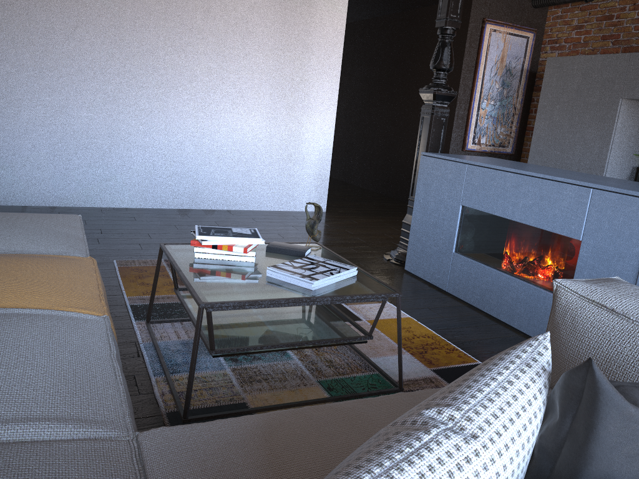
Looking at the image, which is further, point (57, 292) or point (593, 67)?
point (593, 67)

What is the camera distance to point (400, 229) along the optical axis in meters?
5.41

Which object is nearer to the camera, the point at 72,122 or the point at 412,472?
the point at 412,472

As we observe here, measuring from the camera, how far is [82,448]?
1032 mm

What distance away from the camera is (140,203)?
16.8 feet

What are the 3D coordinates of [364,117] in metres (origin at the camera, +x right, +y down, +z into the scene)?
(0.67, -1.85, 8.17)

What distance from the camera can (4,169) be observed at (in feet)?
15.0

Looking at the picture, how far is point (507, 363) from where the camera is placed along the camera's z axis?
28.6 inches

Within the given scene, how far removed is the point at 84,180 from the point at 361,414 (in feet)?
14.2

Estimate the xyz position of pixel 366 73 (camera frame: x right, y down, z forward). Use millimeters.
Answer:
(691, -2483, 8117)

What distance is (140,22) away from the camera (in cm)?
473

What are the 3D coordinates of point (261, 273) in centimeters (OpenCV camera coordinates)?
(-22, 12, 213)

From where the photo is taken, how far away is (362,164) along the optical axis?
825cm

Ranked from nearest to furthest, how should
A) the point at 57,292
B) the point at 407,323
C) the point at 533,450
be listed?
the point at 533,450, the point at 57,292, the point at 407,323

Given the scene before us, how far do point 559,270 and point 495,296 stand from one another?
1.48 feet

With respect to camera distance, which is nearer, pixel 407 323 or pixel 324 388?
pixel 324 388

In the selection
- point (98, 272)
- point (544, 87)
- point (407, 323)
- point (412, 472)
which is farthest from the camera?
point (544, 87)

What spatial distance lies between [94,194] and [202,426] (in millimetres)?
4233

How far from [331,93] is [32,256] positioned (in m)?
4.04

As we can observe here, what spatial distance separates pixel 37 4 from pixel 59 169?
51.6 inches

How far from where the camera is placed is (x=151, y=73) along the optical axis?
4.87 meters

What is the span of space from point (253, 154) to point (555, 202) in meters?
3.34

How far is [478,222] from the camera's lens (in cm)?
325
